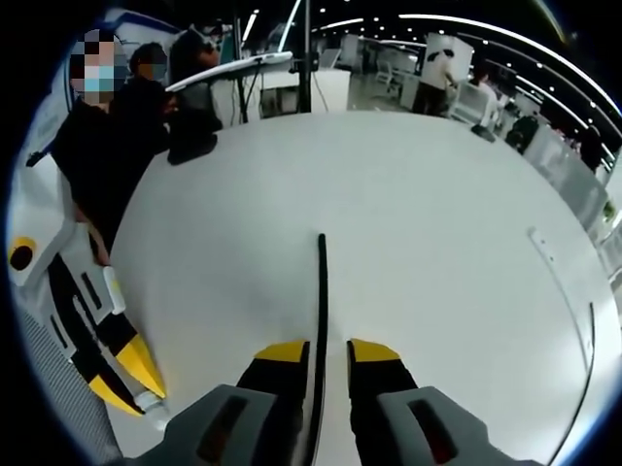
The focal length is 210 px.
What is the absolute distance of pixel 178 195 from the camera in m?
0.22

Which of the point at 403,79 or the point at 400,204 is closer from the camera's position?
the point at 400,204

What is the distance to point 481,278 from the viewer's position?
0.15 metres

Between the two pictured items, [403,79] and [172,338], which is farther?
[403,79]

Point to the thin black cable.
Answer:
(323, 290)

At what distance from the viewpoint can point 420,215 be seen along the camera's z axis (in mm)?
204

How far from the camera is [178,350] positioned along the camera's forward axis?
0.366 feet

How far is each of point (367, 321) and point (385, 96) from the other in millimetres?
4500

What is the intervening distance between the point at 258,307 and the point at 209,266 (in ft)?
0.20

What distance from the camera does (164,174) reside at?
0.26 metres

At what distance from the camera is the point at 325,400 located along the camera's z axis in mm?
101

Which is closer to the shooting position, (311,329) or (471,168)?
(311,329)

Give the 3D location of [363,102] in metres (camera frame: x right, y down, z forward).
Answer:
(0.735, -2.310, 2.802)

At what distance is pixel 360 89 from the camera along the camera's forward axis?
3.29 meters

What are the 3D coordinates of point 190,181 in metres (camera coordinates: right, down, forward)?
(-0.182, -0.085, 0.241)

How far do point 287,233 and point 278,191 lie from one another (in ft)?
0.21

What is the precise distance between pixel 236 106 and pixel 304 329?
164.6 cm

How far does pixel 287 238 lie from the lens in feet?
0.59
